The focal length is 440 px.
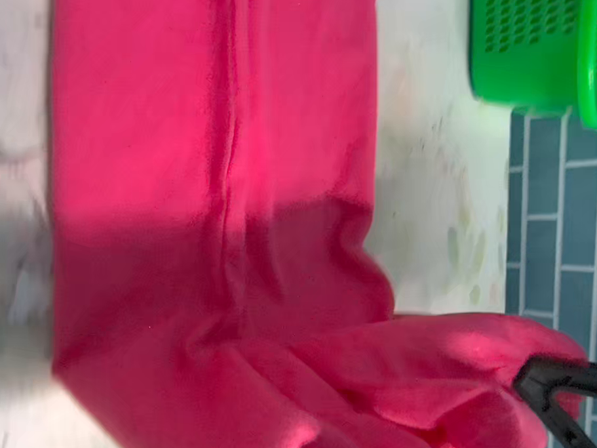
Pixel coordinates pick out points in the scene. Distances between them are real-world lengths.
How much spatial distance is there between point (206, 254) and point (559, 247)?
0.611 meters

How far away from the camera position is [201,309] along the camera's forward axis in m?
0.169

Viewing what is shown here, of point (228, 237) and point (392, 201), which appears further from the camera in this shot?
point (392, 201)

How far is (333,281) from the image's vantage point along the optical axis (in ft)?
0.816

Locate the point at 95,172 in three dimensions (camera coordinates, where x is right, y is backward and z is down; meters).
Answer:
(-0.070, -0.144, -0.016)

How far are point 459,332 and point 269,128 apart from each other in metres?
0.117

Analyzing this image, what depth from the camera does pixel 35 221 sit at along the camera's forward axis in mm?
131

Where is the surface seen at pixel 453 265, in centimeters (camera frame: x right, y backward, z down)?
(14.9, -45.8, 4.2)

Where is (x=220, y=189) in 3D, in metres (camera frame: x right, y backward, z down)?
(-0.033, -0.179, -0.012)

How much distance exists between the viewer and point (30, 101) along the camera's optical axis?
13.1 cm

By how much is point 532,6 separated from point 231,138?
357 mm

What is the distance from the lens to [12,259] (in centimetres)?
12.5

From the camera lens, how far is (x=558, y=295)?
0.652 meters

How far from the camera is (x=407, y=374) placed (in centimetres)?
17.1

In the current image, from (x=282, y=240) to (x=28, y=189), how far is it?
11.7cm

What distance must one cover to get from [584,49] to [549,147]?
0.935 ft

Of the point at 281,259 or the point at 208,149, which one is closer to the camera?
the point at 208,149

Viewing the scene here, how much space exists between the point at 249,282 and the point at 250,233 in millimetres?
20

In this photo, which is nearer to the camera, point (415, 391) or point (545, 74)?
point (415, 391)

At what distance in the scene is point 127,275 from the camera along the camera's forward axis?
0.493 ft

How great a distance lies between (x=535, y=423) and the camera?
183mm

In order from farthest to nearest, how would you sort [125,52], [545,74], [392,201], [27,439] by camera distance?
[545,74], [392,201], [125,52], [27,439]

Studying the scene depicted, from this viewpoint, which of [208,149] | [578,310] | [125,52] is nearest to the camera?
[125,52]
